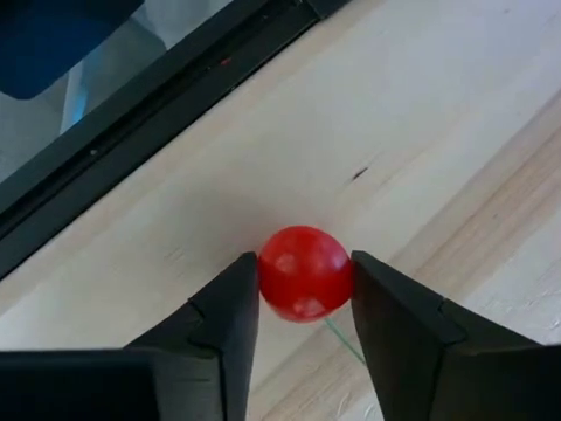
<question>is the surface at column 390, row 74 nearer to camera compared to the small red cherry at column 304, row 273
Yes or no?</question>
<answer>No</answer>
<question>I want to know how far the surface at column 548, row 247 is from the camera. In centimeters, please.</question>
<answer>12.7 cm</answer>
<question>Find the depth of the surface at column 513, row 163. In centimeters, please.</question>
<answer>12.4 cm</answer>
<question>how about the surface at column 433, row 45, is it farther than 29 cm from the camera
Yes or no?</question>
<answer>No</answer>
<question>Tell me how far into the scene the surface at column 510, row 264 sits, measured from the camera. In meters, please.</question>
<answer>0.125 m</answer>
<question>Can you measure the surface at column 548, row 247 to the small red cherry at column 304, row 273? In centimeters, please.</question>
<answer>9.0 cm</answer>
